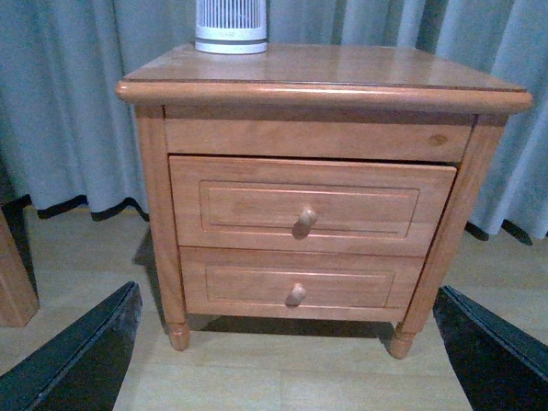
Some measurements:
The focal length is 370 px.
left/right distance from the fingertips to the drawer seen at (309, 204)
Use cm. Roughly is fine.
It's 6 centimeters right.

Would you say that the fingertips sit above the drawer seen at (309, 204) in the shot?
No.

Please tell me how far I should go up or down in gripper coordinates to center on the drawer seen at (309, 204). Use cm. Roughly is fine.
It's 15 centimeters down in the gripper's frame.

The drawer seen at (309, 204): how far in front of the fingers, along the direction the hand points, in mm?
The drawer seen at (309, 204): 340 millimeters.

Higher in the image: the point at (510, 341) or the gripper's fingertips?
The gripper's fingertips are higher in the image.

